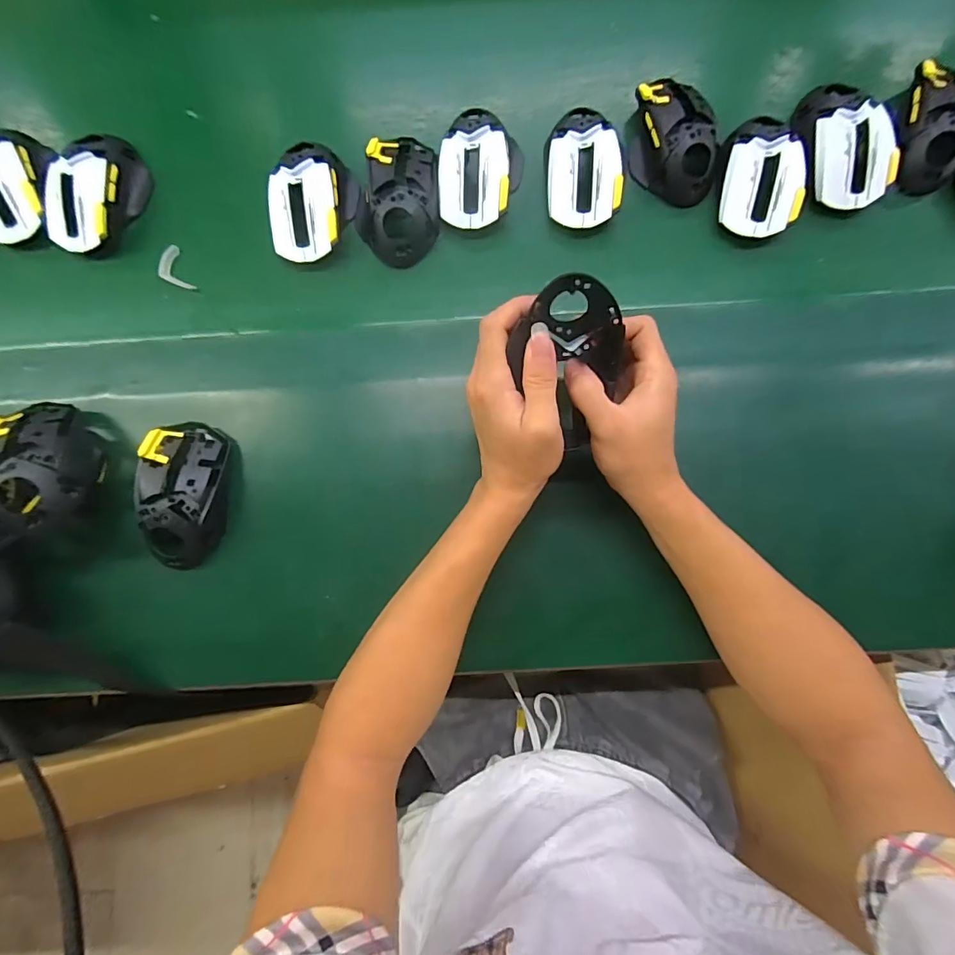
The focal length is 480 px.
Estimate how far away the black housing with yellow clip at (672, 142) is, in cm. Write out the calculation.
Edge pixels: (672, 78), (672, 206)
Actual span ≈ 11.5 cm
Span in the image = 206 - 78 = 128 px
Depth = focal length · actual span / span in the image = 480 · 11.5 / 128 = 43.1 cm
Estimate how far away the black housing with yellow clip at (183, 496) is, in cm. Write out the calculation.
Edge pixels: (188, 422), (174, 569)
Actual span ≈ 12.3 cm
Span in the image = √((188 - 174)² + (569 - 422)²) = 148 px
Depth = focal length · actual span / span in the image = 480 · 12.3 / 148 = 39.9 cm
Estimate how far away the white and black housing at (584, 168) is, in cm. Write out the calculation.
Edge pixels: (584, 107), (584, 230)
Actual span ≈ 11.0 cm
Span in the image = 230 - 107 = 123 px
Depth = focal length · actual span / span in the image = 480 · 11.0 / 123 = 42.9 cm
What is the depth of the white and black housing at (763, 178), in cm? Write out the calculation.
Edge pixels: (762, 116), (762, 241)
Actual span ≈ 10.9 cm
Span in the image = 241 - 116 = 125 px
Depth = focal length · actual span / span in the image = 480 · 10.9 / 125 = 41.9 cm
